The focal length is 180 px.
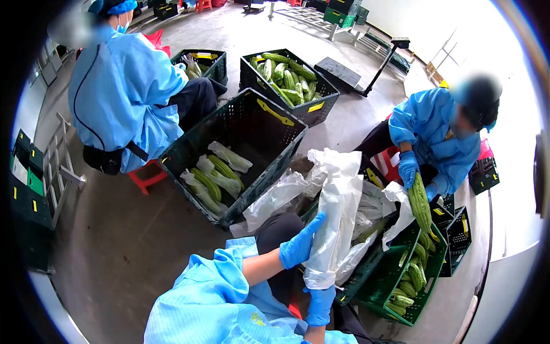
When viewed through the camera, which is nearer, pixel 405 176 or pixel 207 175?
pixel 405 176

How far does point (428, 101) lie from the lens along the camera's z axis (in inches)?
20.48

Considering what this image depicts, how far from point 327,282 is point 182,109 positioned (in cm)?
80.0

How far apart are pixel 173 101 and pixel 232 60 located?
1283mm

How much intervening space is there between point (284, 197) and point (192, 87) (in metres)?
0.663

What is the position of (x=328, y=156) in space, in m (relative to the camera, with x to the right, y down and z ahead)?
(0.123, -0.045, 0.432)

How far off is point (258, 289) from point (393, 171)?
3.662ft

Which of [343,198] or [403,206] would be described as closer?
[343,198]

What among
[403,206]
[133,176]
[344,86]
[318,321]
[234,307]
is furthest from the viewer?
[344,86]

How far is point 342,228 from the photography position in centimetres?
38.4

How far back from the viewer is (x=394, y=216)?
0.835 meters

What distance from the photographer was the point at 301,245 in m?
0.387

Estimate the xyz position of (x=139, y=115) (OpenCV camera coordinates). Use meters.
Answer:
(-0.496, -0.207, 0.456)

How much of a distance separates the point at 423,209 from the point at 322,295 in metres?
0.465

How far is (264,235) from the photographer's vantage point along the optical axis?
468 millimetres

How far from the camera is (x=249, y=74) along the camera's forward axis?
3.356ft

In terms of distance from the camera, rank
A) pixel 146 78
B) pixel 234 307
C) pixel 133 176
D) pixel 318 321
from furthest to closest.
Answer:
pixel 133 176
pixel 146 78
pixel 318 321
pixel 234 307

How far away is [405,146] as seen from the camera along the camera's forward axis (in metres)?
0.619

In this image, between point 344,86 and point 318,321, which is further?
point 344,86

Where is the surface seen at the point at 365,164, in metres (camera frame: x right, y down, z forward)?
(0.460, -0.053, 0.864)

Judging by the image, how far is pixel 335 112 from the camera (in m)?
1.312

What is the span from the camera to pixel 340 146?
46.25 inches

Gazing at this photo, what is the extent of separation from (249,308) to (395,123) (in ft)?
2.811
